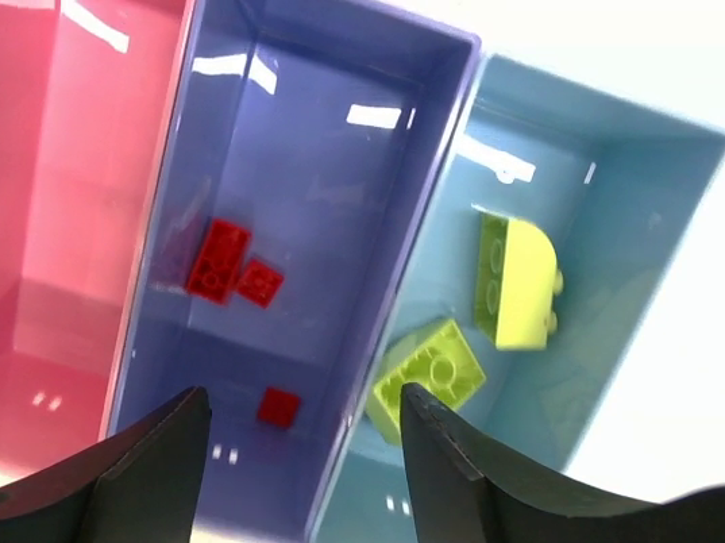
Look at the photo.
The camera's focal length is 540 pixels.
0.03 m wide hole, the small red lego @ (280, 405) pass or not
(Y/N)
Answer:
Y.
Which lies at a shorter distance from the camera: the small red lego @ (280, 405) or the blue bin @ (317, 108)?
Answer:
blue bin
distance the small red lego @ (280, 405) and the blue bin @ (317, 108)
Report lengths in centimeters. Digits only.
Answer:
12.6
